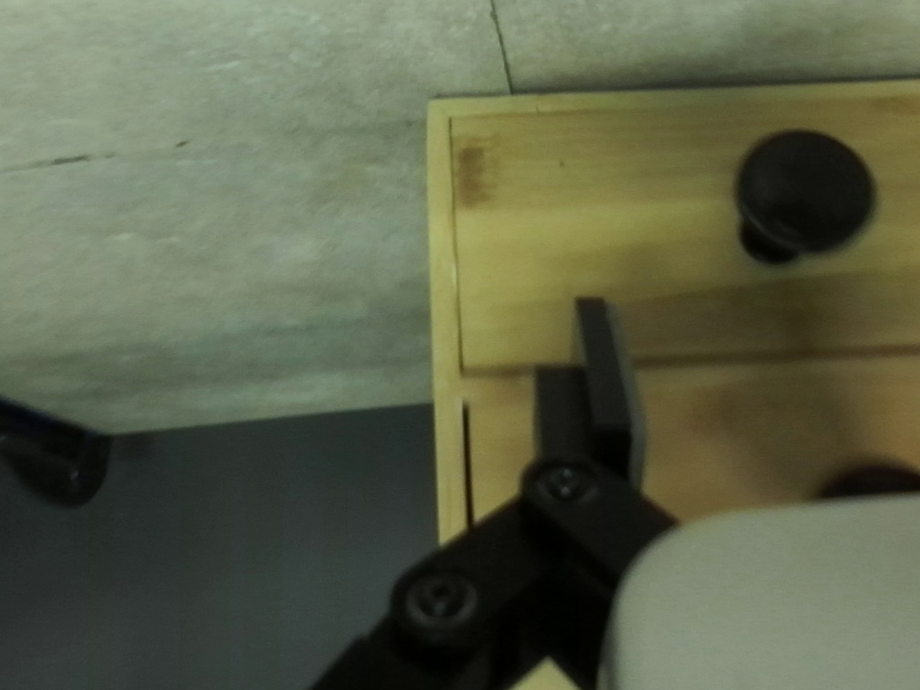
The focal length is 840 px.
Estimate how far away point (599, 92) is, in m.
0.23
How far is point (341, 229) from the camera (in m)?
0.29
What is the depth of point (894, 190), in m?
0.20
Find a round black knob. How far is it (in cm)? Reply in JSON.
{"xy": [803, 192], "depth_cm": 18.4}
